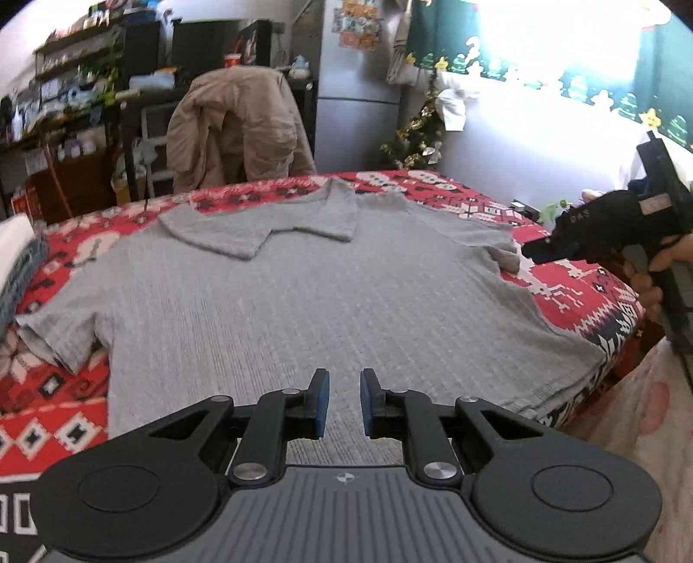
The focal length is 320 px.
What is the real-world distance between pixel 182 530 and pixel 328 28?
5.918 ft

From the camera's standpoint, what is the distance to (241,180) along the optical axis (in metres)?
1.186

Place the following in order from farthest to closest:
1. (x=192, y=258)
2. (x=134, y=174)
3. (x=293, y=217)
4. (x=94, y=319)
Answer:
(x=134, y=174)
(x=293, y=217)
(x=192, y=258)
(x=94, y=319)

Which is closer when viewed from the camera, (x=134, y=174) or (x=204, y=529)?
(x=204, y=529)

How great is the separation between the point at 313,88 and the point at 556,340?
5.373ft

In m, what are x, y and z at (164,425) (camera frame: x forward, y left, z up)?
(0.073, 0.050, -0.034)

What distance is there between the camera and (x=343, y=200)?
0.456m

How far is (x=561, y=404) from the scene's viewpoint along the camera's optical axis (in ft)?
0.642

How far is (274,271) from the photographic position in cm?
30.8

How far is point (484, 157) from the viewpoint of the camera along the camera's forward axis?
1293mm

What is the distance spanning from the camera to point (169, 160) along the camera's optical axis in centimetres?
95.6

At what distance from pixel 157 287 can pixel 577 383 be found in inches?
15.14

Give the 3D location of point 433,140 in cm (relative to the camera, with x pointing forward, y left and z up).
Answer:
(146.6, -44.5, 83.0)

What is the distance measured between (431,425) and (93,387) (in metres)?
0.230

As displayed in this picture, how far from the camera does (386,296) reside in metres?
0.289

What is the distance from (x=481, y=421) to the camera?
0.079m

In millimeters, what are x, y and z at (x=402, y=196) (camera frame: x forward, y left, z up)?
(466, -84, 160)

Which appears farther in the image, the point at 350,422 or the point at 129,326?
the point at 129,326

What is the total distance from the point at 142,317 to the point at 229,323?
8.0 cm

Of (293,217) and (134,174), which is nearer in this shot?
(293,217)

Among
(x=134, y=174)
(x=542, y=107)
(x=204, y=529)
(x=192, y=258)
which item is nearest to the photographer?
(x=204, y=529)

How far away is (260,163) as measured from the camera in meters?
1.047

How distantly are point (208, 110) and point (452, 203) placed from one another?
3.004 feet
